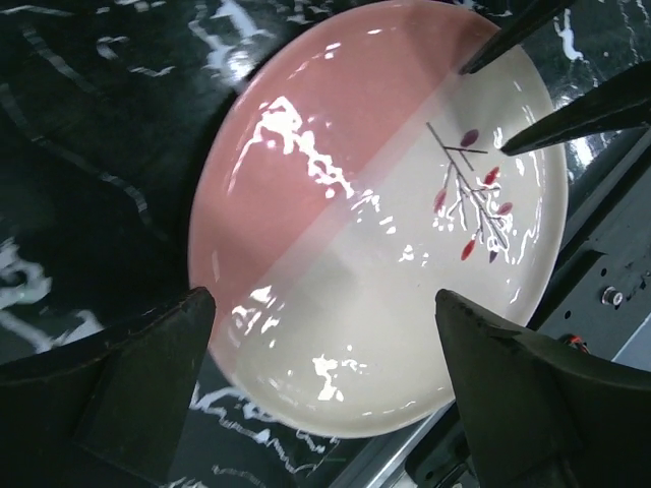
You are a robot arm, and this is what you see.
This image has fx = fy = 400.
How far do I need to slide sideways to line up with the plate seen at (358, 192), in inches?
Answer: right by 0.6 in
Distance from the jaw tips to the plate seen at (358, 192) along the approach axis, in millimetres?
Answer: 52 mm
